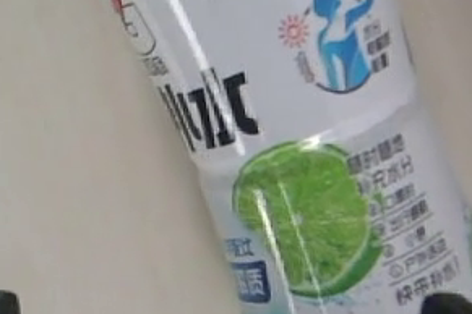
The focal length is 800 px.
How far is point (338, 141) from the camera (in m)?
0.173
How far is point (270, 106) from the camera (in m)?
0.171
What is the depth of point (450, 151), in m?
0.249
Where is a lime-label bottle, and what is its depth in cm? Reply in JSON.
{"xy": [300, 177], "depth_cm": 17.5}
